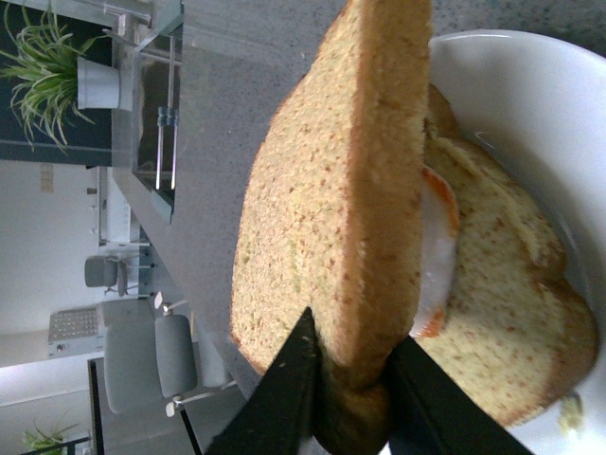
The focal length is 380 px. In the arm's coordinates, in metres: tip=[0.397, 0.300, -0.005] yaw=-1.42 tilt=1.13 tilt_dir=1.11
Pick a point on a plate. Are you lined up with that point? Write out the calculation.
Plate: at (552, 111)
Spot straight below the gripper: (474, 301)
Error right in the image: about 0.021 m
Error up in the image: about 0.061 m
Image right, in the arm's axes = (cos(yaw), sin(yaw)) = (cos(-1.42), sin(-1.42)) = (0.150, -0.989)
Image up, in the arm's axes = (-sin(yaw), cos(yaw)) = (0.989, 0.150)
Move = error right * image right + error up * image up = 0.021 * (0.150, -0.989) + 0.061 * (0.989, 0.150) = (0.063, -0.012) m
Goal = tip + move = (0.397, 0.300) + (0.063, -0.012) = (0.460, 0.288) m
Distance to move = sqrt(0.063^2 + (-0.012)^2) = 0.064 m
Lined up (within 0.02 m)? 0.064 >= 0.02, so no
